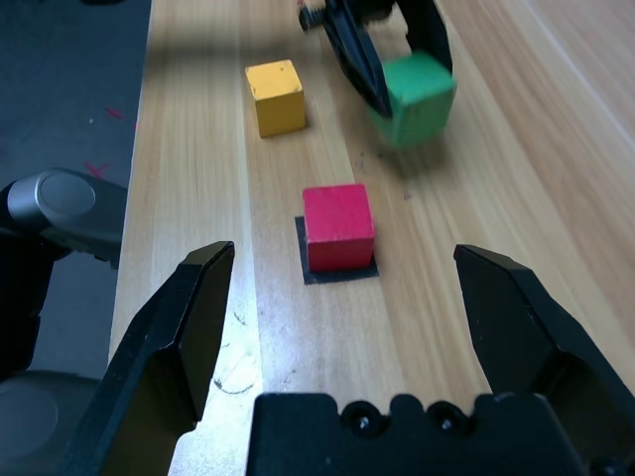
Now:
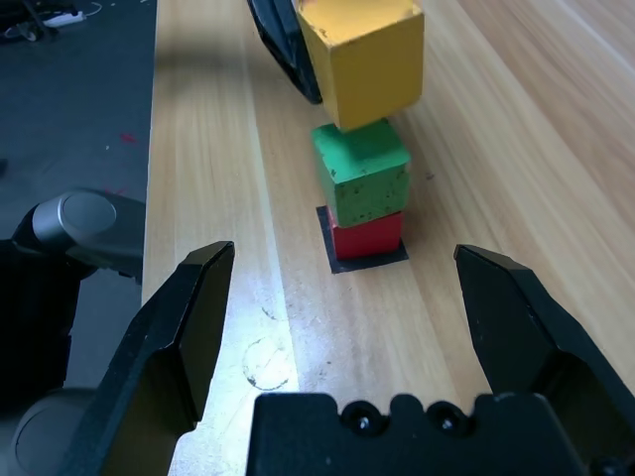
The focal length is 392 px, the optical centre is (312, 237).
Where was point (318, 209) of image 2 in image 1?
[297, 219]
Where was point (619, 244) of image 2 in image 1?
[573, 279]
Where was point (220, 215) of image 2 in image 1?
[200, 216]
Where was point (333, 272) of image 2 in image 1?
[306, 283]
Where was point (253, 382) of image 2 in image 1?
[219, 385]
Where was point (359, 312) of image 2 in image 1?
[327, 324]
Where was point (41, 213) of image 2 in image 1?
[17, 192]
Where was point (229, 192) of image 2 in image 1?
[211, 194]
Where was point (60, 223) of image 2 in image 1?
[36, 204]
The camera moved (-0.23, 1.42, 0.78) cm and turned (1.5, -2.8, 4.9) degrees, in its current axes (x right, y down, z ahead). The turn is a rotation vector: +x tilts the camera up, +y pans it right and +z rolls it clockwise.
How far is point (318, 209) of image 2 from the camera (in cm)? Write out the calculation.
In image 1: (297, 219)
Lens distortion: small
With the camera's turn undone = (297, 219) rotated by (-1.5, 2.8, -4.9) degrees = (315, 230)
Shift in y = 230 - 209 = 21 px
Pixels from centre = 230 - 237 = -7 px
Depth = (focal length · move down - pixels from centre · move ahead) / shift = (392 · 1.42 - (-7) · 0.78) / 21 = (556.64 - (-5.46)) / 21 = 562.1 / 21 = 26.8 cm
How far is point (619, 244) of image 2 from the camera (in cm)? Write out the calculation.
In image 1: (573, 279)
Lens distortion: small
With the camera's turn undone = (573, 279) rotated by (-1.5, 2.8, -4.9) degrees = (606, 267)
Shift in y = 267 - 244 = 23 px
Pixels from centre = 267 - 237 = 30 px
Depth = (focal length · move down - pixels from centre · move ahead) / shift = (392 · 1.42 - 30 · 0.78) / 23 = (556.64 - 23.4) / 23 = 533.24 / 23 = 23.2 cm
